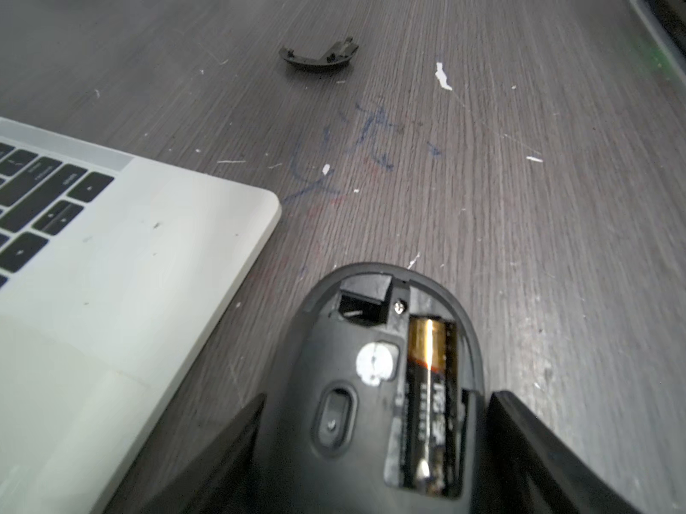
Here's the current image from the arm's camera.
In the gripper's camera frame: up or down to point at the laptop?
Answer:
Up, as the camera sees it.
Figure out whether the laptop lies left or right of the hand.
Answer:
Confirmed: left.
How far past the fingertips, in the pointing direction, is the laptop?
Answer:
Still 5.2 cm.
